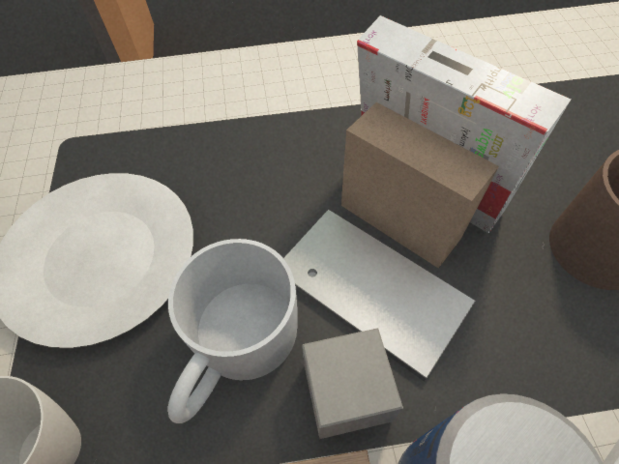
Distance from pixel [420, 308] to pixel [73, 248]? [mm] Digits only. 279
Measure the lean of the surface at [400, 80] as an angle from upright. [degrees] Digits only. 11
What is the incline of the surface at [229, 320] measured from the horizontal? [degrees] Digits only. 0
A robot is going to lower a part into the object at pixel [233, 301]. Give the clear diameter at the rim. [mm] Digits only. 72
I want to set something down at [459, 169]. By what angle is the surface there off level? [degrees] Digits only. 0
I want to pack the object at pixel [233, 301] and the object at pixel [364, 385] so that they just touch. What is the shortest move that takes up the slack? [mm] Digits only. 12
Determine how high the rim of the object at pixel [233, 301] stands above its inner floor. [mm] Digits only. 60
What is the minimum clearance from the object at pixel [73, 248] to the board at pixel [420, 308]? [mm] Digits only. 65
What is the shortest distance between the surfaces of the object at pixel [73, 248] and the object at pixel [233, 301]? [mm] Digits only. 20
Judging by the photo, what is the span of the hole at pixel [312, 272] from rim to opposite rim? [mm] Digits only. 7
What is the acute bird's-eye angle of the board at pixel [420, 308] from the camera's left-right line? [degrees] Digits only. 38
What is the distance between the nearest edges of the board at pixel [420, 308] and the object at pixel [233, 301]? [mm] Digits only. 9
